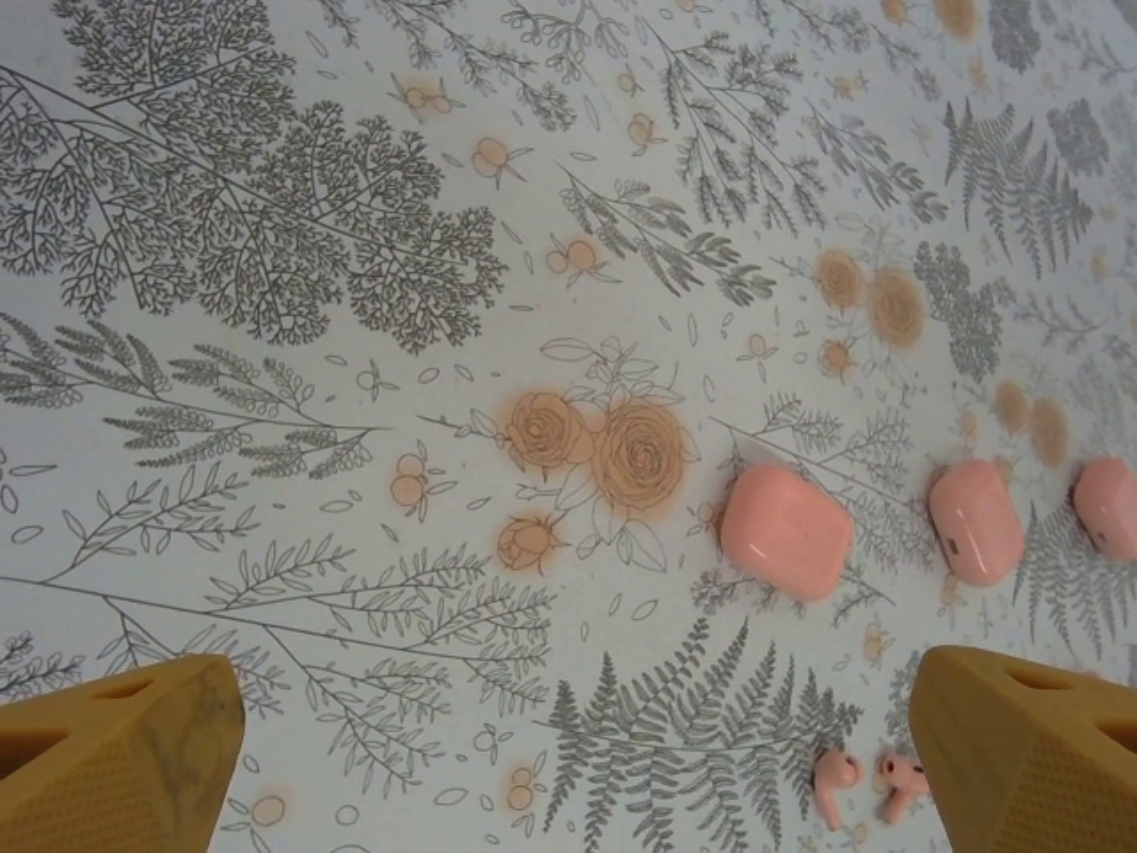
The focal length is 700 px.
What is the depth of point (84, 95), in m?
0.188
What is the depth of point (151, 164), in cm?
19.4
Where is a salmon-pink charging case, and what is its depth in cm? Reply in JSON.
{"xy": [787, 534], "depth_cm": 27.2}
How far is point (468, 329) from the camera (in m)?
0.236
